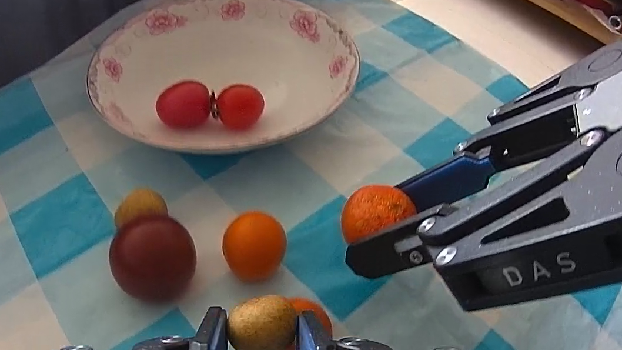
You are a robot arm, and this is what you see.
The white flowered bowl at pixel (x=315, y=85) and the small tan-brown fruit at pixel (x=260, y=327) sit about 8 in from each other.
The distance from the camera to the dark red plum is 7 in.
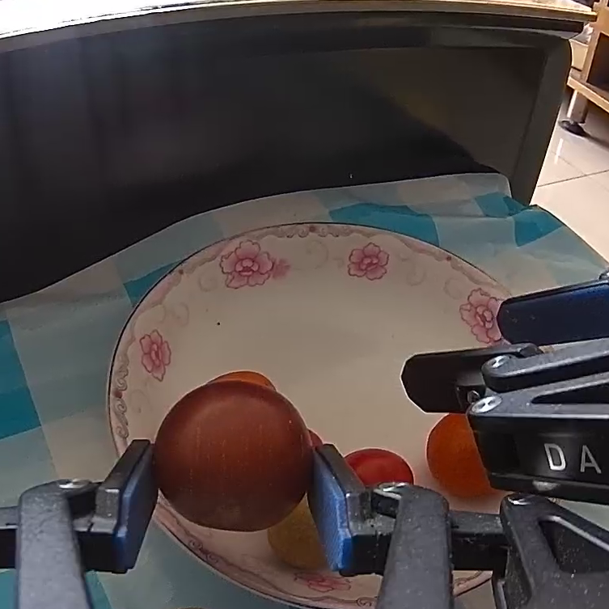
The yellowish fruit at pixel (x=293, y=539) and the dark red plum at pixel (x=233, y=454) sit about 3 in from each other.
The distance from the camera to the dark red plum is 5 in.
